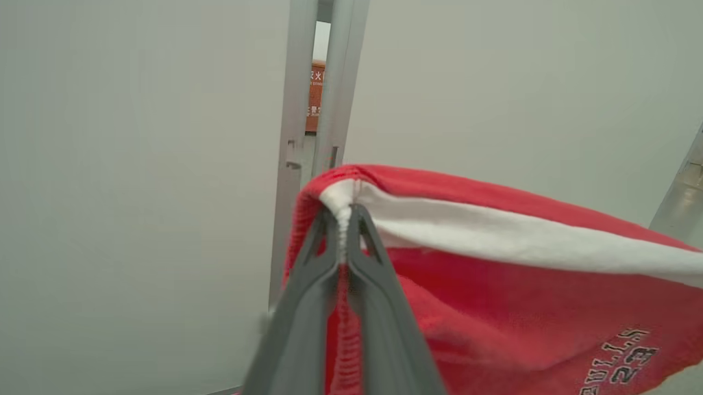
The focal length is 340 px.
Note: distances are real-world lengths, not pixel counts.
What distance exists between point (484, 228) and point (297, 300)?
0.087 metres

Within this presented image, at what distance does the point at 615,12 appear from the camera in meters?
0.505

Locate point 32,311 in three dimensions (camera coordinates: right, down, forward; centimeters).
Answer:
(-38.6, 13.9, 37.0)

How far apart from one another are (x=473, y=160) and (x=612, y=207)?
414 mm

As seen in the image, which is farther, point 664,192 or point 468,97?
point 664,192

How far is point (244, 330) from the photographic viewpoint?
1.637 ft

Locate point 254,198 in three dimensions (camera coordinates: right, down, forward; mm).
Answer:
(-123, 0, 421)

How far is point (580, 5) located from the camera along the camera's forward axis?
47.6 cm

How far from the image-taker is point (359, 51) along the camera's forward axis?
1.272ft

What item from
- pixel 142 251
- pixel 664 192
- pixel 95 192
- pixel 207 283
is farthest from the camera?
pixel 664 192

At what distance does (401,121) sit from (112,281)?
16.51 inches

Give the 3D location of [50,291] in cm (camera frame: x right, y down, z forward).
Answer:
(-36.0, 11.4, 37.0)

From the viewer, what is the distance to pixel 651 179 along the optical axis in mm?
725

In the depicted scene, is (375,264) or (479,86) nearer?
(375,264)

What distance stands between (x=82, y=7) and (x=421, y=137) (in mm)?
399

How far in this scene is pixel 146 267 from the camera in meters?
0.403

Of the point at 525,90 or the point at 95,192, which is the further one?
the point at 525,90

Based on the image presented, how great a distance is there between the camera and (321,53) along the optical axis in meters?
0.384

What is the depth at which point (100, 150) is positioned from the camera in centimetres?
33.5

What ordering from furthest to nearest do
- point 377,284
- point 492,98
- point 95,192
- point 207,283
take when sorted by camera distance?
point 492,98 > point 207,283 > point 95,192 > point 377,284

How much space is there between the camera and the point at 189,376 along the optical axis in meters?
0.496

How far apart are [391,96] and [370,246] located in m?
0.366

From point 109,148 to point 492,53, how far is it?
0.480m
